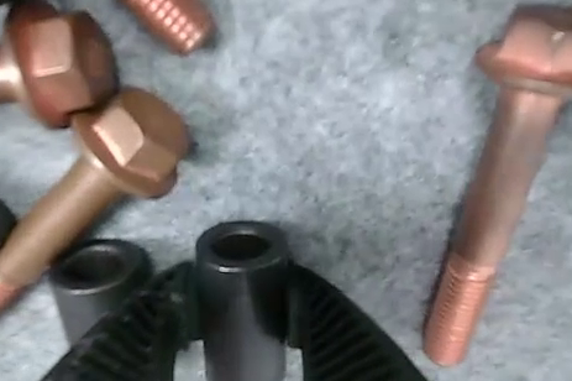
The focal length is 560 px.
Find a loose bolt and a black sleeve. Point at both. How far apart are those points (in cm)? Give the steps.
Loose bolt: at (515, 163), depth ≈ 9.6 cm
Black sleeve: at (243, 330), depth ≈ 10.6 cm
Offset across the image ≈ 5.6 cm
Depth offset = 10.6 - 9.6 = 1.0 cm
Distance = sqrt(offset across the image^2 + depth offset^2) = sqrt(5.6^2 + 1.0^2) = 5.7 cm
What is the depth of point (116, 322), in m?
0.10
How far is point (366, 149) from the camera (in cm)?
10.6
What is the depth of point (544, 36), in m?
0.09
